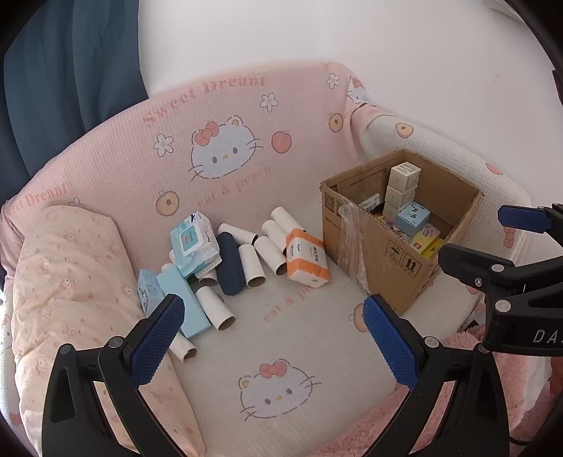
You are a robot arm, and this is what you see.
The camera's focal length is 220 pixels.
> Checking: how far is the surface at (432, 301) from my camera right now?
36.5 centimeters
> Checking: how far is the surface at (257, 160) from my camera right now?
56.5 centimeters
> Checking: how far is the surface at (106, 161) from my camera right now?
39.8 centimeters
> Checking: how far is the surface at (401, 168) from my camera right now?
43.4 centimeters
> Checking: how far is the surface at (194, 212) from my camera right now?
54.2 centimeters
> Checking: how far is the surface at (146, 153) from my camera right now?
43.9 centimeters
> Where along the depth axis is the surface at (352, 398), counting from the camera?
27.6 centimeters
